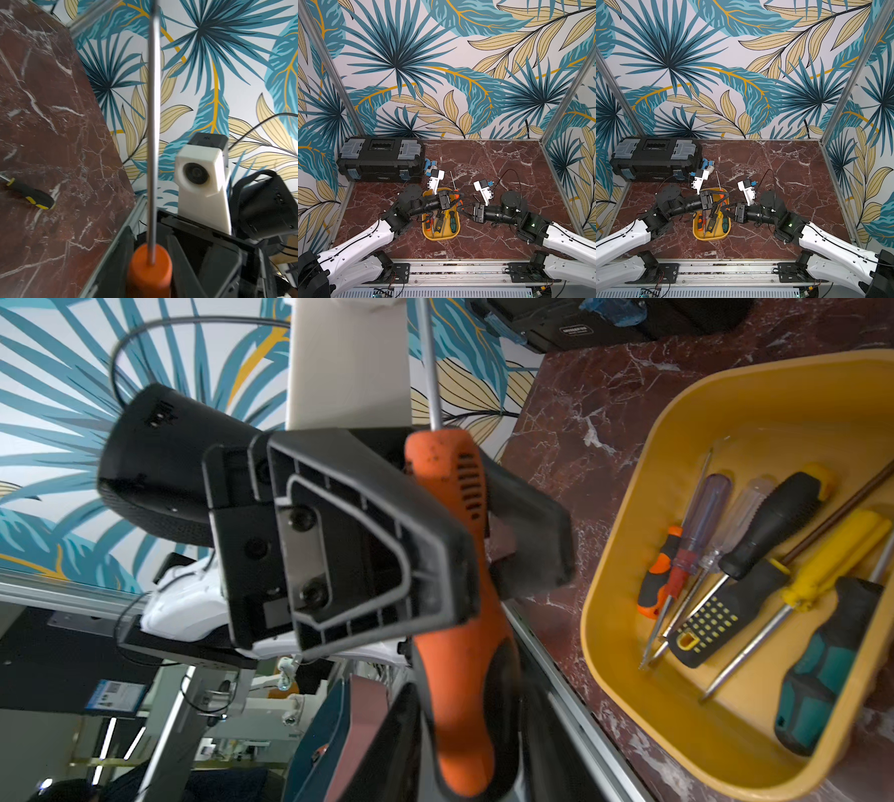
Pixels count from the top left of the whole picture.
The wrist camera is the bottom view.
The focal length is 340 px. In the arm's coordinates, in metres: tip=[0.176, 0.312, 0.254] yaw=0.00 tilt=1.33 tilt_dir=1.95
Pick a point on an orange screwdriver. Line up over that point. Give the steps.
Orange screwdriver: pixel (467, 681)
Where the gripper would land: (806, 750)
Gap right in the picture ≈ 0.025 m, ignoring height (the point only appears left of the landing spot because of the viewpoint)
Gap up in the picture ≈ -0.002 m
Picture right, in the arm's axes = (cos(yaw), sin(yaw)) = (cos(0.00), sin(0.00)) = (1.000, 0.000)
Picture up, in the arm's axes = (-sin(yaw), cos(yaw)) = (0.000, 1.000)
Move = gap right × picture right + gap up × picture up = 0.025 × (1.000, 0.000) + (-0.002) × (0.000, 1.000) = (0.025, -0.002) m
Target = tip + move = (0.176, 0.312) + (0.025, -0.002) = (0.201, 0.310) m
Distance to move = √(0.025² + (-0.002)²) = 0.025 m
Lined up already (within 0.02 m)? 0.025 ≥ 0.02, so no
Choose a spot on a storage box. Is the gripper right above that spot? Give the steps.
Storage box: pixel (598, 630)
Where the gripper would land: (806, 750)
Gap right in the picture ≈ -0.099 m
Gap up in the picture ≈ 0.087 m
Picture right, in the arm's axes = (cos(yaw), sin(yaw)) = (cos(0.00), sin(0.00)) = (1.000, 0.000)
Picture up, in the arm's axes = (-sin(yaw), cos(yaw)) = (0.000, 1.000)
Move = gap right × picture right + gap up × picture up = -0.099 × (1.000, 0.000) + 0.087 × (0.000, 1.000) = (-0.099, 0.087) m
Target = tip + move = (0.176, 0.312) + (-0.099, 0.087) = (0.077, 0.399) m
Distance to move = √((-0.099)² + 0.087²) = 0.132 m
Lined up (within 0.02 m)? 0.132 ≥ 0.02, so no
